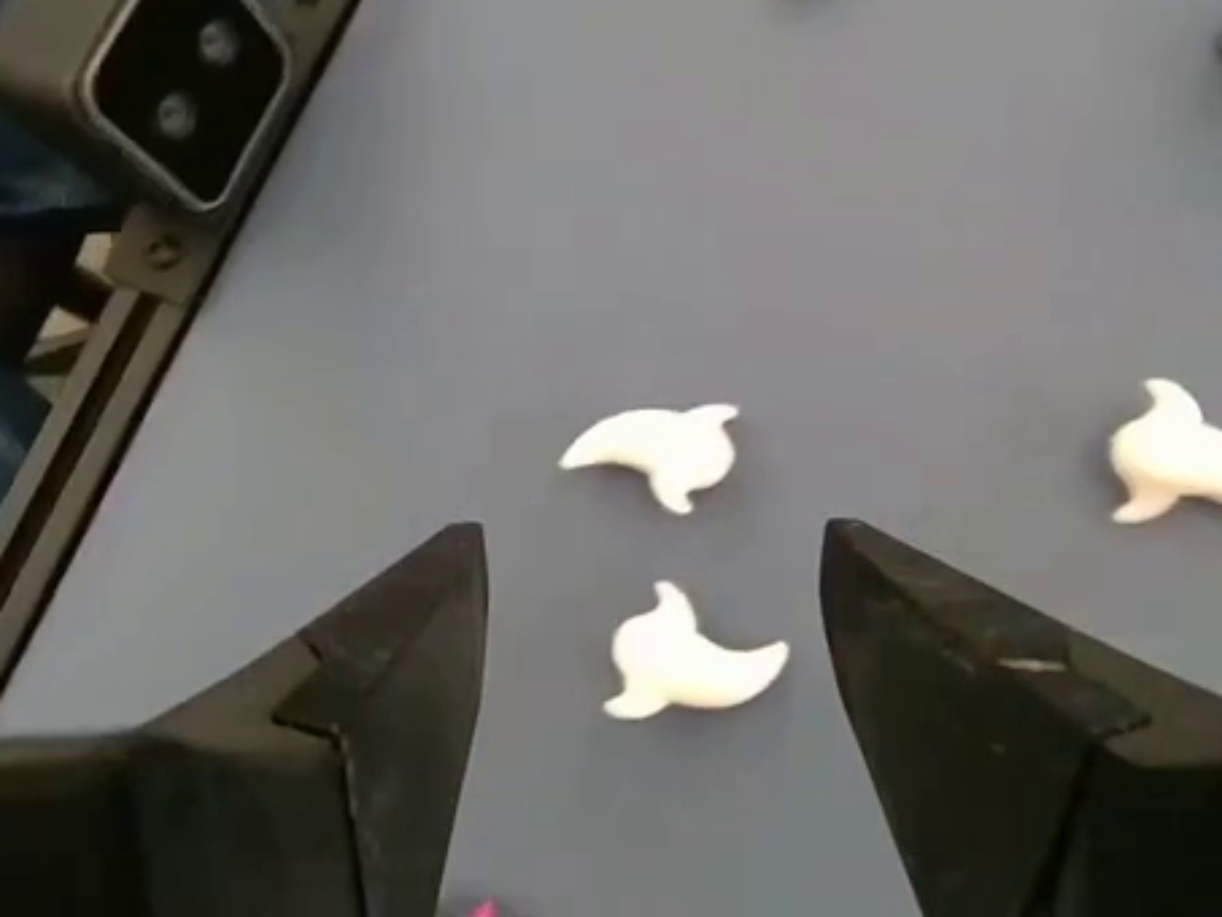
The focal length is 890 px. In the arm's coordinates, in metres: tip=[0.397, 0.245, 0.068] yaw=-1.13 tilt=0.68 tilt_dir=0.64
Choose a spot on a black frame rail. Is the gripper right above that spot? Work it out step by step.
Black frame rail: at (117, 351)
Spot straight below the gripper: (681, 625)
Offset right in the image ≈ -0.125 m
Offset up in the image ≈ 0.062 m
Image right, in the arm's axes = (cos(yaw), sin(yaw)) = (cos(-1.13), sin(-1.13)) = (0.427, -0.904)
Image up, in the arm's axes = (-sin(yaw), cos(yaw)) = (0.904, 0.427)
Move = offset right · image right + offset up · image up = -0.125 · (0.427, -0.904) + 0.062 · (0.904, 0.427) = (0.003, 0.139) m
Target = tip + move = (0.397, 0.245) + (0.003, 0.139) = (0.400, 0.384) m
Length of the move = √(0.003² + 0.139²) = 0.139 m
Lined up (within 0.02 m)? 0.139 ≥ 0.02, so no
